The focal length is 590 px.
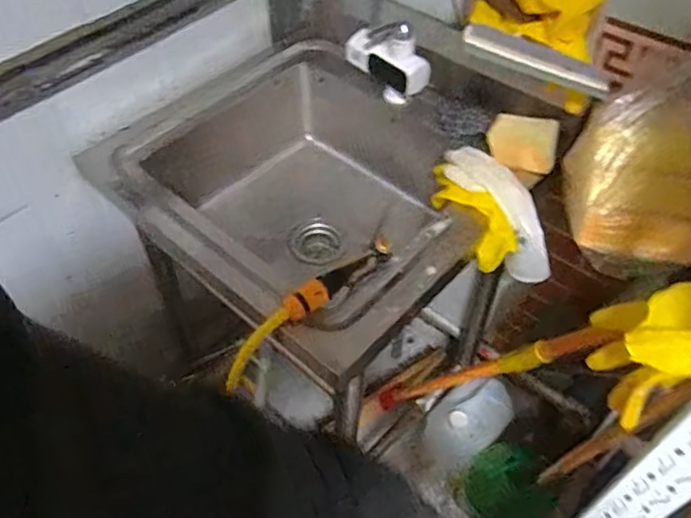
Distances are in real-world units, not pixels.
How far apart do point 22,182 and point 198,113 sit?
0.318 meters

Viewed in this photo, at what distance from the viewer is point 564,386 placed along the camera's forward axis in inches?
50.37

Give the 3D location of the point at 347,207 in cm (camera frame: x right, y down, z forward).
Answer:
(0.5, -11.6, 135.1)

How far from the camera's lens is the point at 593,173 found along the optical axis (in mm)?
763

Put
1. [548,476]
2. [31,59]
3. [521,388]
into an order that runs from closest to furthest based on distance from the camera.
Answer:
[548,476]
[31,59]
[521,388]

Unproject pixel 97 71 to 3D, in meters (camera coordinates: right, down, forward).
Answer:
(-0.395, -0.299, 0.937)

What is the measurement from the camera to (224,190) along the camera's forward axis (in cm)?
122.4

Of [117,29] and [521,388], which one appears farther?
[521,388]

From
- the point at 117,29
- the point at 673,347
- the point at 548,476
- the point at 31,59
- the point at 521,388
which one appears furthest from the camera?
the point at 521,388

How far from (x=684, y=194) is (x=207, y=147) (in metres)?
0.796

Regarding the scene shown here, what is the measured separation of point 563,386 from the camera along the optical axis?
1280mm

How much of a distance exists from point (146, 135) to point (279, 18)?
0.364 metres

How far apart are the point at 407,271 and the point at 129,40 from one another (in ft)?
1.950

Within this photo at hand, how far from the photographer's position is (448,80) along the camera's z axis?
106.5 cm

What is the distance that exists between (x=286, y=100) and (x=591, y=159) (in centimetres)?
62.8

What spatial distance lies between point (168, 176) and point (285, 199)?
0.942 ft

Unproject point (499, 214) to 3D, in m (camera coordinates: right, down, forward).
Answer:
(0.227, -0.065, 0.885)

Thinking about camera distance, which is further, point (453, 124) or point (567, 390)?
point (567, 390)

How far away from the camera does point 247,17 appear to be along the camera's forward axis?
112.7 centimetres

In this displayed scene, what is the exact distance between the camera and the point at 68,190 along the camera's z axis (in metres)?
1.009

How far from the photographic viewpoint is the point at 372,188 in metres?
1.331

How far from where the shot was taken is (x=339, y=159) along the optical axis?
1.289m

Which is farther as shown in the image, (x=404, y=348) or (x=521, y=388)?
(x=404, y=348)
